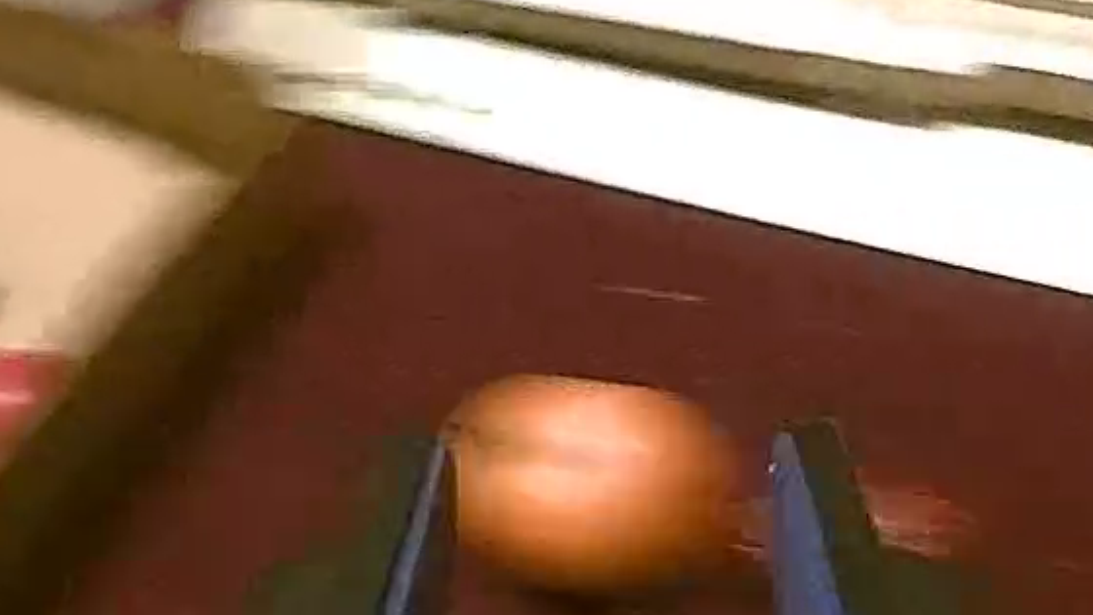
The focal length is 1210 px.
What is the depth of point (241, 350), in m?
0.237
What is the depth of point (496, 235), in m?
0.243
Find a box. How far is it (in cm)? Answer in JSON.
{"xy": [73, 47], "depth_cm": 28.5}
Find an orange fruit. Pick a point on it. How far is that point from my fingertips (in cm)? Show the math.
Where the fingertips would meet: pixel (613, 494), depth ≈ 12.9 cm
Orange fruit: pixel (600, 487), depth ≈ 17.1 cm
Ahead = object depth - fingertip depth = 17.1 - 12.9 = 4.2 cm
Right of the fingertips ≈ -0.2 cm
Down from the fingertips ≈ 1.1 cm
Straight-line distance = √(ahead² + right² + down²) = √(4.2² + (-0.2)² + 1.1²) = 4.3 cm
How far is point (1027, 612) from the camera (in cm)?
16.3
